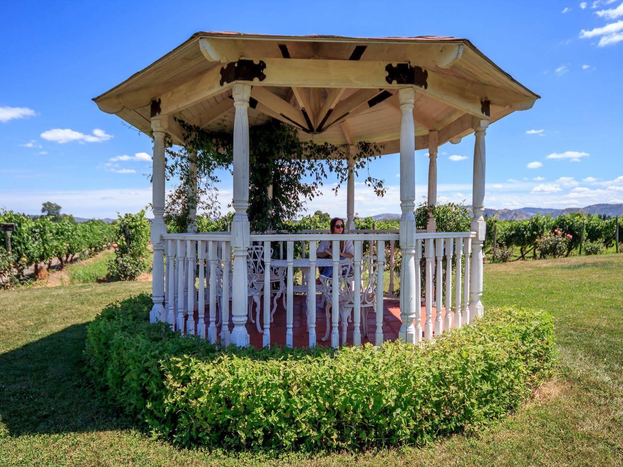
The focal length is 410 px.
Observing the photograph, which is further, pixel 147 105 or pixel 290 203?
pixel 290 203

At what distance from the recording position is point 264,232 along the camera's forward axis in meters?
6.43

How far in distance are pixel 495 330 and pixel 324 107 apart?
3346 mm

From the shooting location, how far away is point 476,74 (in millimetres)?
4186

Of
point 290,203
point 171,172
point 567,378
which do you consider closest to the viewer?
point 567,378

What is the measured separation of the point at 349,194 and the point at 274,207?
1859mm

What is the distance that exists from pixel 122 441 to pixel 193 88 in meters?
3.34

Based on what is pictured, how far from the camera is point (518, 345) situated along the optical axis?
415cm

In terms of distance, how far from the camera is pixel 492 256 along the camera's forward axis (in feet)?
54.5

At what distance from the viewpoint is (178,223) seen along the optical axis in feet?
20.2

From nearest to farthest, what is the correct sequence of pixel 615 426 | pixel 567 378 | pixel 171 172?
pixel 615 426 < pixel 567 378 < pixel 171 172

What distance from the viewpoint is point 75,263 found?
16261 mm

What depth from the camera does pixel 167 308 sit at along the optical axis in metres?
4.93

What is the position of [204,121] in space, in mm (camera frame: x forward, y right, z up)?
(5919, -1562, 1636)

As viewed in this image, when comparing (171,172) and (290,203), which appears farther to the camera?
(290,203)

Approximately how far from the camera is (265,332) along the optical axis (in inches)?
154

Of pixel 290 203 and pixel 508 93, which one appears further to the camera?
pixel 290 203

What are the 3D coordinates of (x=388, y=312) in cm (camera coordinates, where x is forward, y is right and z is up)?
(604, 114, -117)

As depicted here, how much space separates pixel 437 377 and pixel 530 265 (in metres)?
13.1

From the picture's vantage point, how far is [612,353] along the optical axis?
537cm

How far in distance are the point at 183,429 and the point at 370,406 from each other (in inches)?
58.8

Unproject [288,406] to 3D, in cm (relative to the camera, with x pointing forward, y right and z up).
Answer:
(303, -17, -129)

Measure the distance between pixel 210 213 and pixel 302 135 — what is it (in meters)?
2.13
